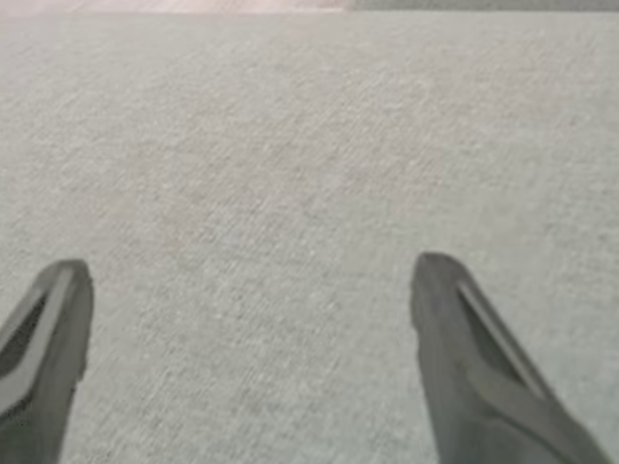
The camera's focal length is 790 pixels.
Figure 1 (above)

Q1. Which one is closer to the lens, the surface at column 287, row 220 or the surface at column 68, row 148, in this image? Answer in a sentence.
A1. Checking the surface at column 287, row 220 against the surface at column 68, row 148, the one with less depth is the surface at column 287, row 220.

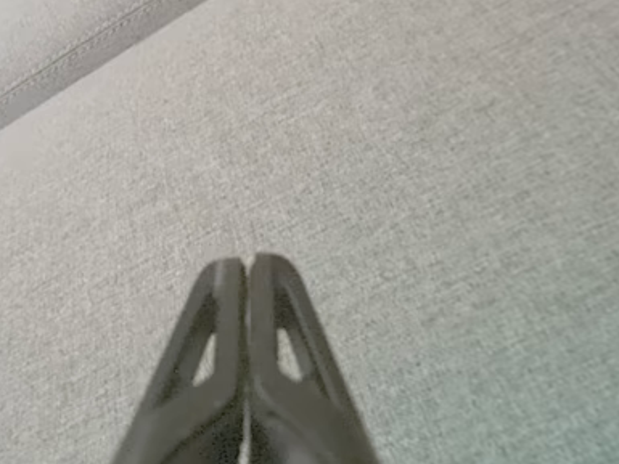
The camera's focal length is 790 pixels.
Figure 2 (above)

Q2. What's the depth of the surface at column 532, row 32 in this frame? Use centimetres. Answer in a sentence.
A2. The camera depth at the surface at column 532, row 32 is 22.7 cm.

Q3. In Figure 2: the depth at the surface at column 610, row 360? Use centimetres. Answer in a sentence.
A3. Measured from the camera, the surface at column 610, row 360 is 15.4 cm away.

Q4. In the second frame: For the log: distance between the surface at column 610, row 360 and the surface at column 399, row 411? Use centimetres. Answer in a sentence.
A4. The straight-line distance between the surface at column 610, row 360 and the surface at column 399, row 411 is 4.2 cm.

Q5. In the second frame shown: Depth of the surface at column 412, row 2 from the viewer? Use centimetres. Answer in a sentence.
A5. In camera coordinates, the surface at column 412, row 2 has a depth of 26.9 cm.

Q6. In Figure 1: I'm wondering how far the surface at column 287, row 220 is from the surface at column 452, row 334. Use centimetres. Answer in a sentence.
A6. A string stretched from the surface at column 452, row 334 to the surface at column 287, row 220 would measure 13.9 cm.

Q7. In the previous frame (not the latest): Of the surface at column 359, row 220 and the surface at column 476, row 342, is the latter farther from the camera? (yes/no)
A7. no

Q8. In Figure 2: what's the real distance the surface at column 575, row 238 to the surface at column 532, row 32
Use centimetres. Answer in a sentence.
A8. From the surface at column 575, row 238 to the surface at column 532, row 32 it is 7.7 cm.

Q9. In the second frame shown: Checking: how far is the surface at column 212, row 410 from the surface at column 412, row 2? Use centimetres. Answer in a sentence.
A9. The segment joining the surface at column 212, row 410 and the surface at column 412, row 2 has a length of 21.8 cm.

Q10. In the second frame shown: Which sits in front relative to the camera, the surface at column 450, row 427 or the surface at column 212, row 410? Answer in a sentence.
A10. Out of the surface at column 450, row 427 and the surface at column 212, row 410, closest to the camera is the surface at column 212, row 410.

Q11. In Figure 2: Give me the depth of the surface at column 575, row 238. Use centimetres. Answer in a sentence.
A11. The z-distance from the camera to the surface at column 575, row 238 is 17.5 cm.

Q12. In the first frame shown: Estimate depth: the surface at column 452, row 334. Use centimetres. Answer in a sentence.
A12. The camera depth at the surface at column 452, row 334 is 9.3 cm.

